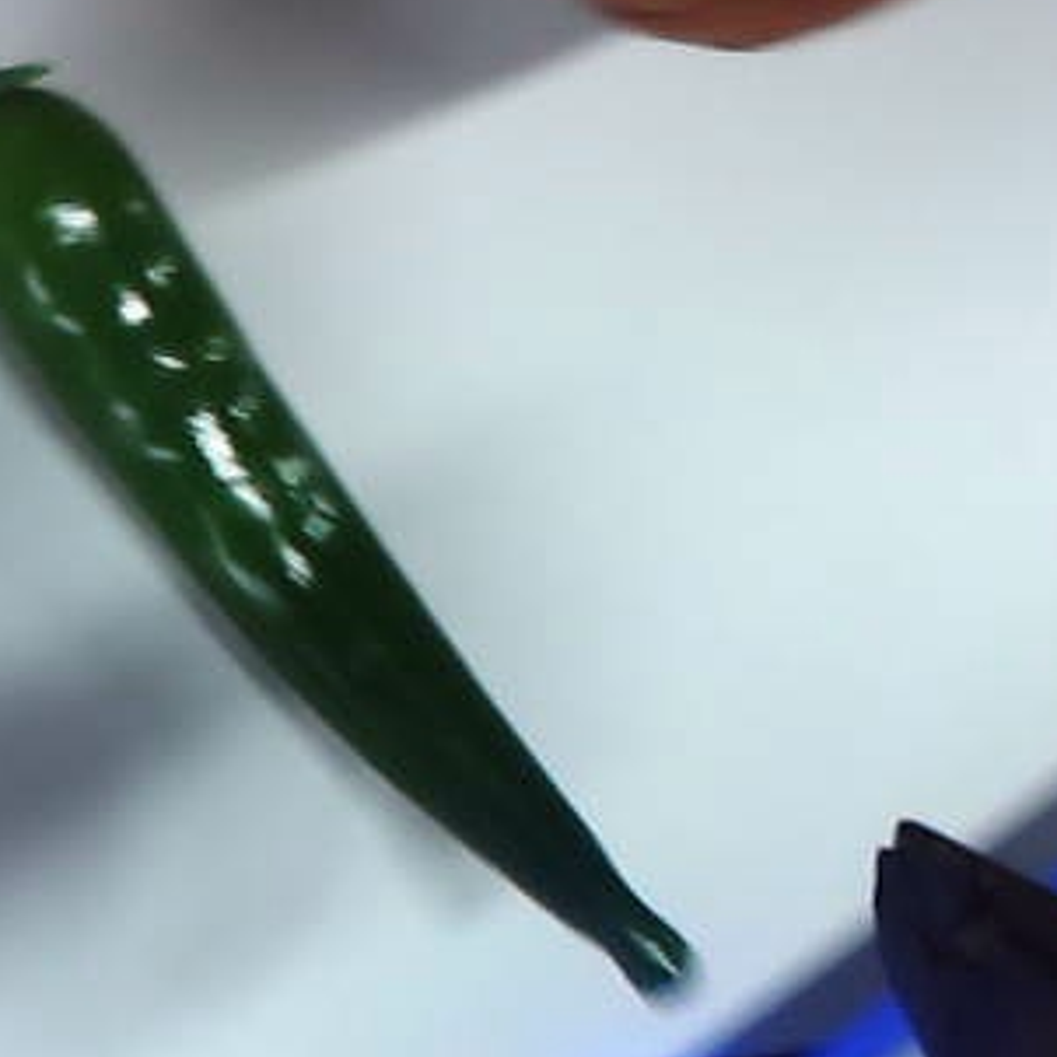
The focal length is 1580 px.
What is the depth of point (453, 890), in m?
0.270
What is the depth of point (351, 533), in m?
0.237
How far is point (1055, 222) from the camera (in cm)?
32.7
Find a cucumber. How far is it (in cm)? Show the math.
Position in the image: (257, 495)
Endpoints: (177, 569), (328, 462)
Apparent span = sqrt((328 - 177)^2 + (569 - 462)^2) = 185 px
Real span: about 2.8 cm
Depth = focal length * real span / apparent span = 1580 * 2.8 / 185 = 23.9 cm
